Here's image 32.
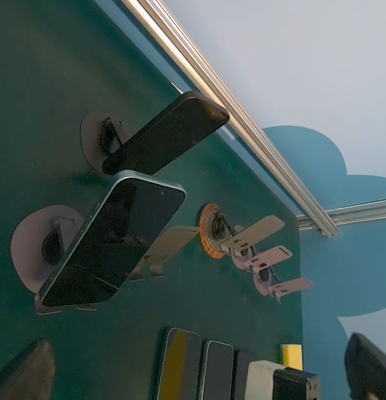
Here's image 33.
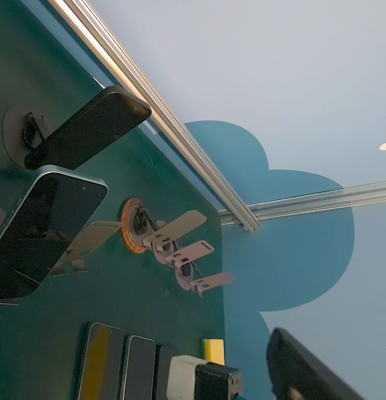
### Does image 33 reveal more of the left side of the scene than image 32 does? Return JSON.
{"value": "no"}

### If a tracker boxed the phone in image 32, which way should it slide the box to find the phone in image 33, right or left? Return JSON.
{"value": "left"}

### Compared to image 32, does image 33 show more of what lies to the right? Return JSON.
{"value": "yes"}

